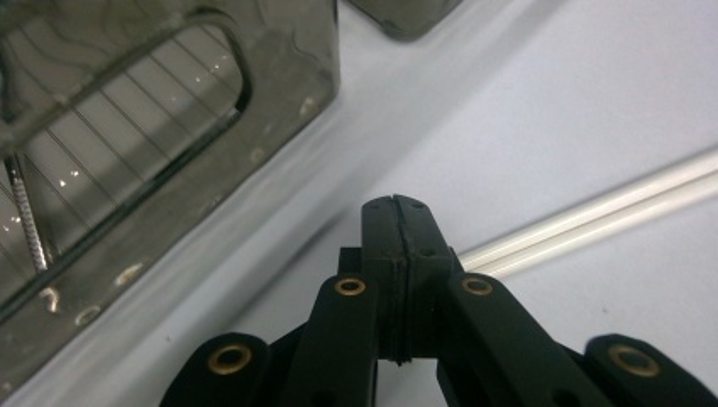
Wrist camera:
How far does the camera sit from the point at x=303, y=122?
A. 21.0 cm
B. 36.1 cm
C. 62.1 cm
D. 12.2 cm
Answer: D. 12.2 cm
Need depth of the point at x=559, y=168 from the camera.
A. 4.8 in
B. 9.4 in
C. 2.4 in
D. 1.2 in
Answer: A. 4.8 in
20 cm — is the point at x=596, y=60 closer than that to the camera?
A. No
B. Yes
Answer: B. Yes
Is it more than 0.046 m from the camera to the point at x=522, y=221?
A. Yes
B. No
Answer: A. Yes
